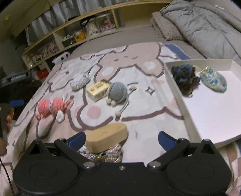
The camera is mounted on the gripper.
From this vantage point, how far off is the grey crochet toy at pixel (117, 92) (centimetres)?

27.3 centimetres, roughly.

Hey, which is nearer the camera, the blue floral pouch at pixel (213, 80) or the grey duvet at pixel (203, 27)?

I'd say the blue floral pouch.

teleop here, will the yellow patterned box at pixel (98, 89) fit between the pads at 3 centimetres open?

no

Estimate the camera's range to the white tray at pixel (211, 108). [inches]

About 7.9 inches from the camera.

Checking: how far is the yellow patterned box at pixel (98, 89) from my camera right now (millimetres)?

I'd estimate 310 millimetres.

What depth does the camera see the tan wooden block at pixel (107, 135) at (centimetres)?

The tan wooden block at pixel (107, 135) sits about 18.2 centimetres away.

